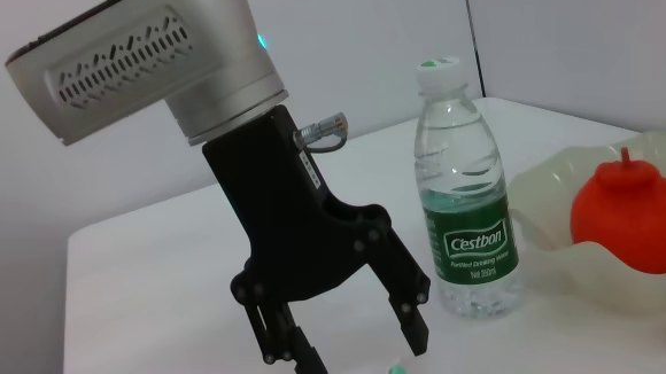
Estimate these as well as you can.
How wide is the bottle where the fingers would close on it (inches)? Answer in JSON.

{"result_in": 2.3}

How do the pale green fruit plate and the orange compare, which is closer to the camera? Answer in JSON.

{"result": "orange"}

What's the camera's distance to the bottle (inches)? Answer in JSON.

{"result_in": 17.9}

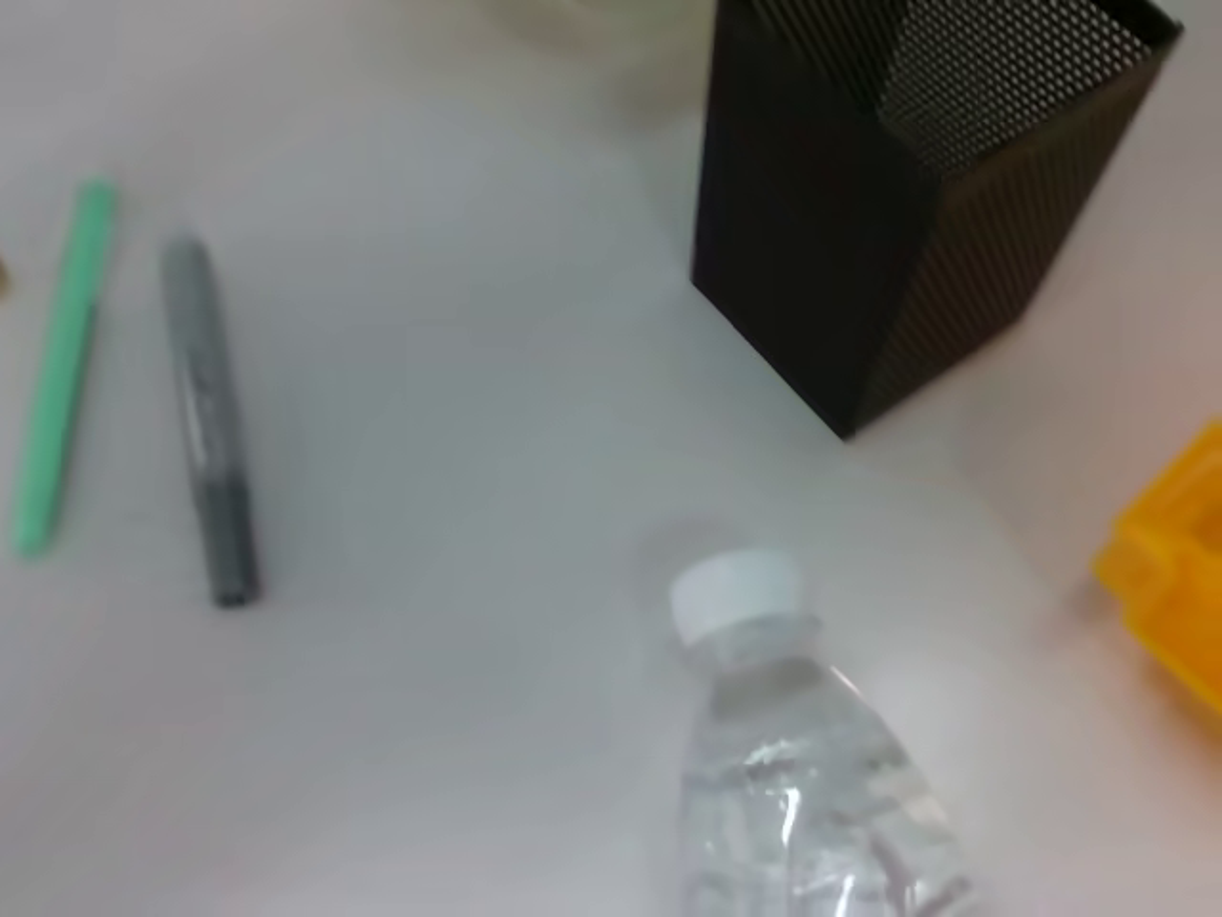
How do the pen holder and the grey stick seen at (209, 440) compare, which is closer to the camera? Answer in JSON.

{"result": "pen holder"}

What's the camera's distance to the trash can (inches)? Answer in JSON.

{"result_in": 9.5}

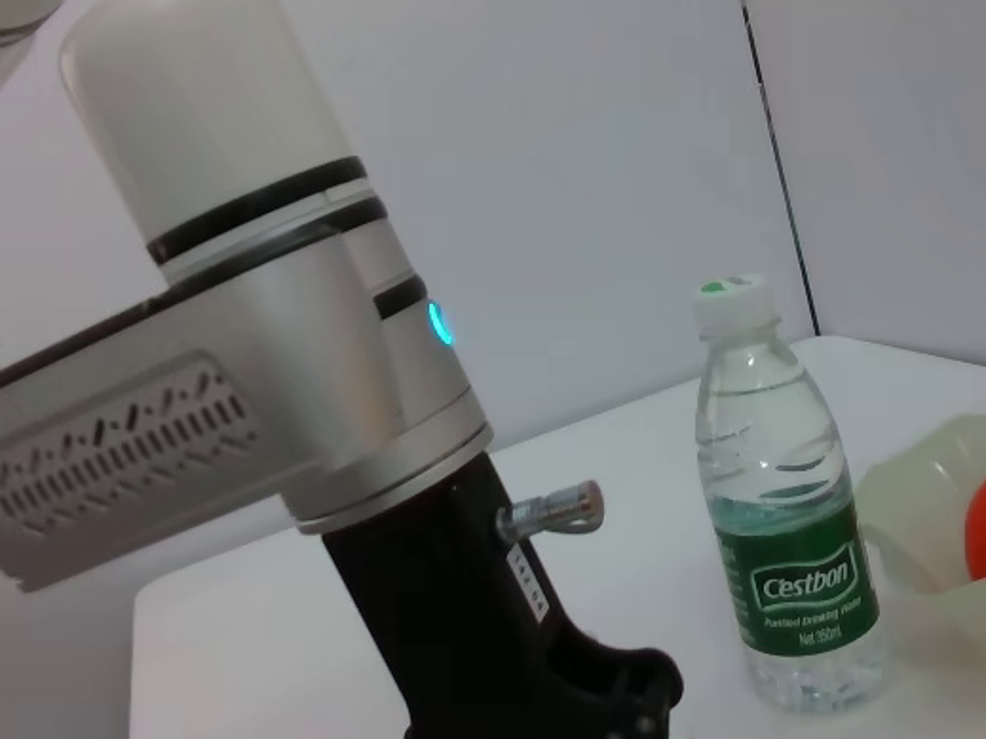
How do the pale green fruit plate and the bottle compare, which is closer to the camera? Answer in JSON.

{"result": "bottle"}

